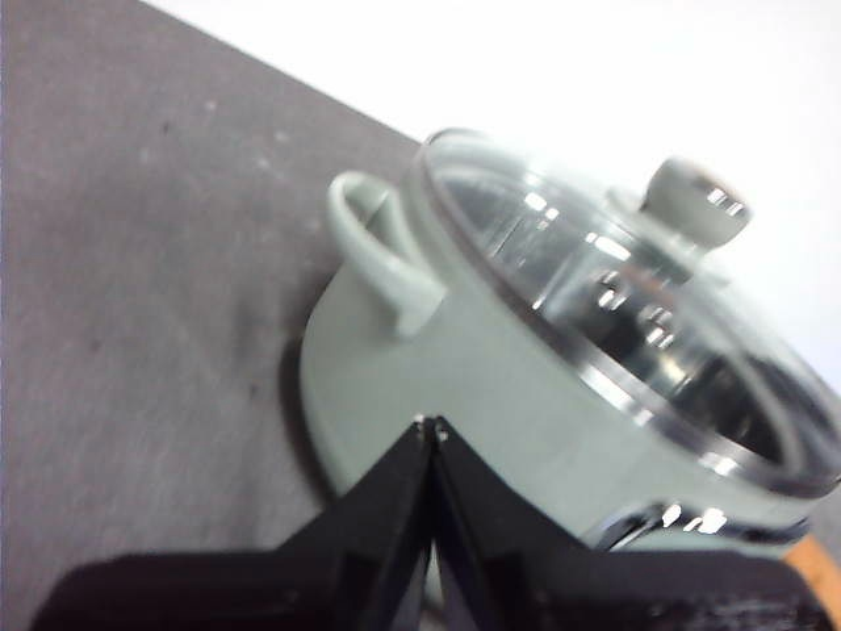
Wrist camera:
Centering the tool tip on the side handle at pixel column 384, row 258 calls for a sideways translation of 16 millimetres left.
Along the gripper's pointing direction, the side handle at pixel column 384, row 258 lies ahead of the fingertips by 88 millimetres.
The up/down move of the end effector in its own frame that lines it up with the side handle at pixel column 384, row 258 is 18 millimetres up.
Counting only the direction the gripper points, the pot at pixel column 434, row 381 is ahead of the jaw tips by 87 millimetres.
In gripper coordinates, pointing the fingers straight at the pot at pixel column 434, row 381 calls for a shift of 2 millimetres right and 30 millimetres down.
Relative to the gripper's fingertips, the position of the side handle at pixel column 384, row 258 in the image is higher.
